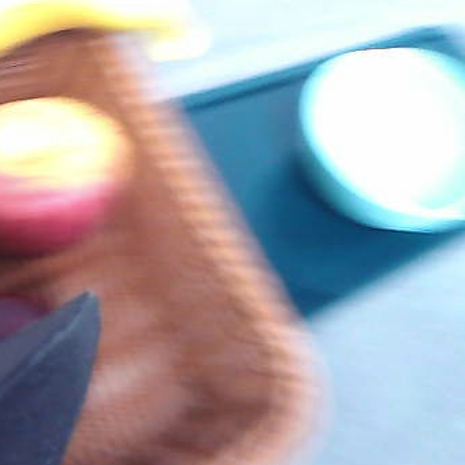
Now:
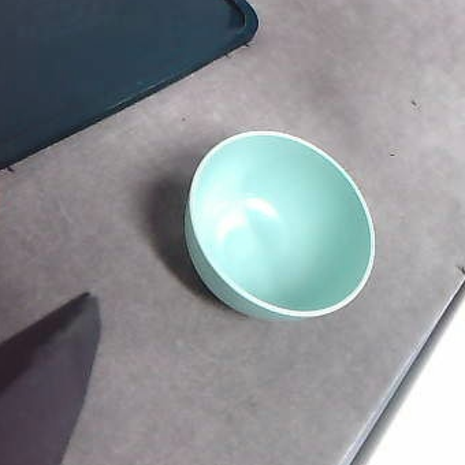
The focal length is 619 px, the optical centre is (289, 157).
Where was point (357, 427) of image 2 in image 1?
out of view
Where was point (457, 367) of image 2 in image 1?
out of view
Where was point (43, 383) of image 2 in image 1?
on the gripper
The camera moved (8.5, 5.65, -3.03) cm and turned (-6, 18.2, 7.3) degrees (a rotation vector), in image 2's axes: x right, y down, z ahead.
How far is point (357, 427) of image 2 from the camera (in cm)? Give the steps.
In image 1: out of view, so can't triangulate
Estimated depth ≈ 38.0 cm
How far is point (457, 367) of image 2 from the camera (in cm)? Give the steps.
In image 1: out of view, so can't triangulate
Estimated depth ≈ 43.6 cm
